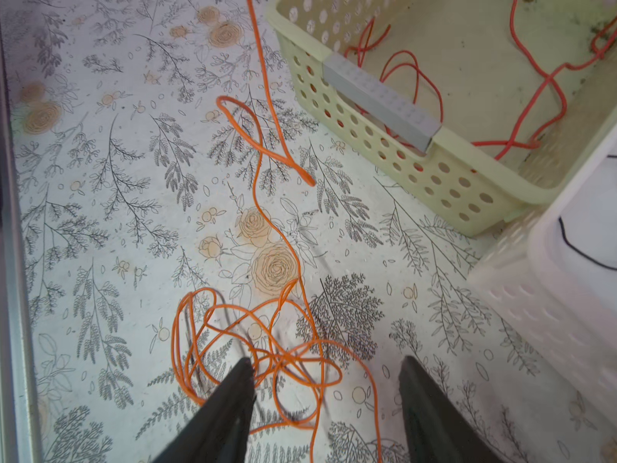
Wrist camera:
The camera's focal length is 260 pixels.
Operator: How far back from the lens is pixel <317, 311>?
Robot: Pixel <317, 311> lies at roughly 7.5 inches from the camera.
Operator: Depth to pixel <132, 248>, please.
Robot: The depth of pixel <132, 248> is 8.8 inches.
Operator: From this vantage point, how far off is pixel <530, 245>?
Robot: The depth at pixel <530, 245> is 4.1 inches.
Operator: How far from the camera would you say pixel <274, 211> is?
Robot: The camera is separated from pixel <274, 211> by 8.6 inches.
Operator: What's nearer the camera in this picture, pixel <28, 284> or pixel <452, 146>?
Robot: Pixel <28, 284> and pixel <452, 146> differ in depth, and the closer of them is pixel <452, 146>.
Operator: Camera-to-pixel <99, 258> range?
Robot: From the lens, pixel <99, 258> is about 8.8 inches away.
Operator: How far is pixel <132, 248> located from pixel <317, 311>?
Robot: Straight-line distance, pixel <132, 248> to pixel <317, 311>: 6.3 inches.
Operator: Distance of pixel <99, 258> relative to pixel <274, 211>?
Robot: The direct distance between pixel <274, 211> and pixel <99, 258> works out to 5.7 inches.
